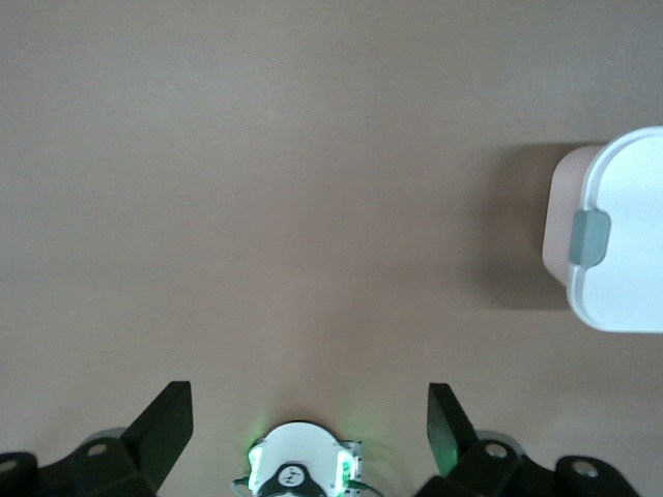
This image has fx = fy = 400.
Where is the lid left-right relative to the gripper fingers, and how far?
A. left: 0.33 meters
B. right: 0.33 meters
B. right: 0.33 meters

How much do I need to move up or down, in my own frame, to center the gripper on the lid?
A. down: 0.04 meters
B. up: 0.04 meters
B. up: 0.04 meters

How far should I advance the hand so its fingertips are level with the lid?
A. 0.41 meters
B. 0.29 meters
B. 0.29 meters

